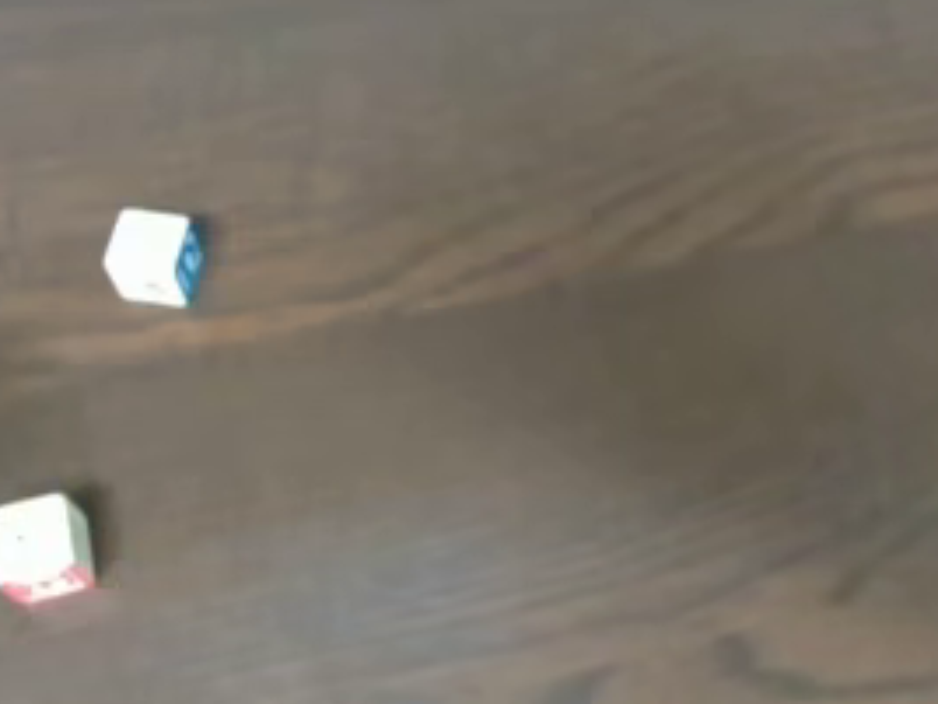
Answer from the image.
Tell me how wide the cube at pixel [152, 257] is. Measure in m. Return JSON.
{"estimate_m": 0.039}
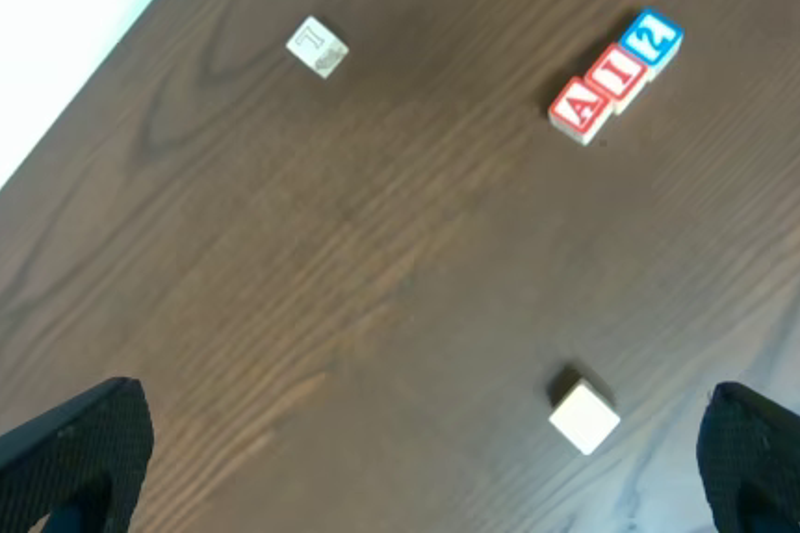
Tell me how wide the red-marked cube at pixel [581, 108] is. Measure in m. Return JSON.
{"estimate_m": 0.032}
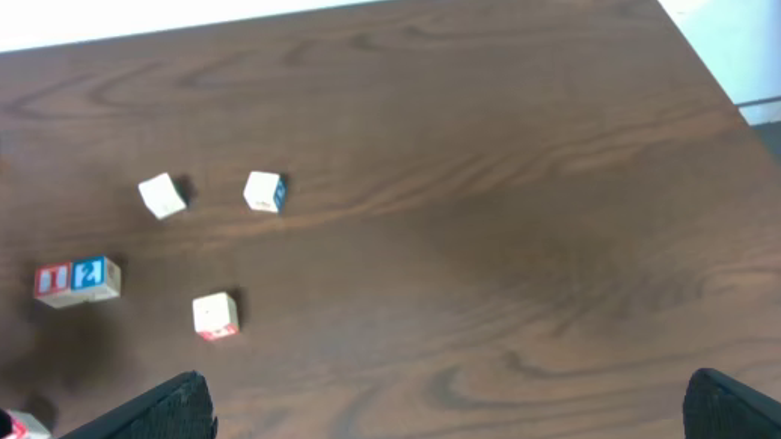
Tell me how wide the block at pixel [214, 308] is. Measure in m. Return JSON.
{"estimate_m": 0.035}
